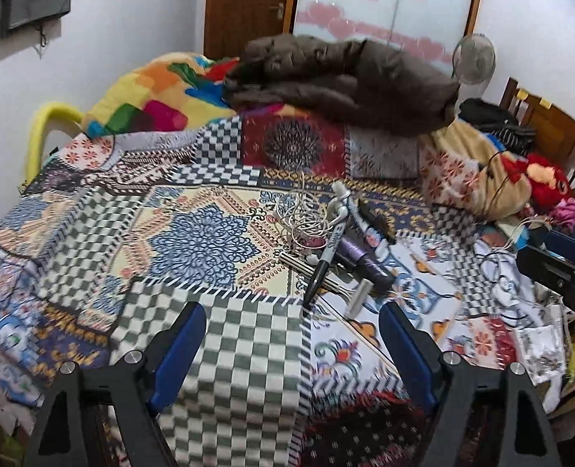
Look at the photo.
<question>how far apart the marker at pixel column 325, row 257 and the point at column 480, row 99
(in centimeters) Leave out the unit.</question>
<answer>142.8</answer>
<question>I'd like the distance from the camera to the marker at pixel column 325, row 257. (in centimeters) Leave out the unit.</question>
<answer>26.0</answer>
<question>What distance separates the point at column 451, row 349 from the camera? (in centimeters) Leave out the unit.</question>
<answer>21.5</answer>
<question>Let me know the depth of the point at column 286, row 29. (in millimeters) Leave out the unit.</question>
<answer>1523</answer>
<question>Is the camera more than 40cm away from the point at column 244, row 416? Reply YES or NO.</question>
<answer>NO</answer>
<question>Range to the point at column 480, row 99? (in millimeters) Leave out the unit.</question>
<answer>939</answer>
